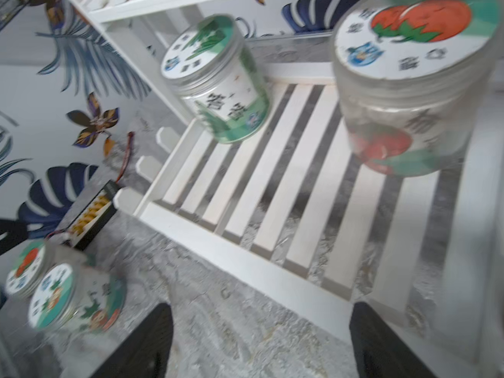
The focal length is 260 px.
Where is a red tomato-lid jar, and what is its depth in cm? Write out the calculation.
Location: (419, 39)
Endpoints: (331, 39), (482, 95)
Span in pixels = sqrt((482 - 331)^2 + (95 - 39)^2) = 161 px
Physical span: about 8.6 cm
Depth = focal length * physical span / span in pixels = 260 * 8.6 / 161 = 13.9 cm
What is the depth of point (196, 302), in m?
0.349
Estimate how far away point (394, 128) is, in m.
0.150
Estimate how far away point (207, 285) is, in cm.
35.5
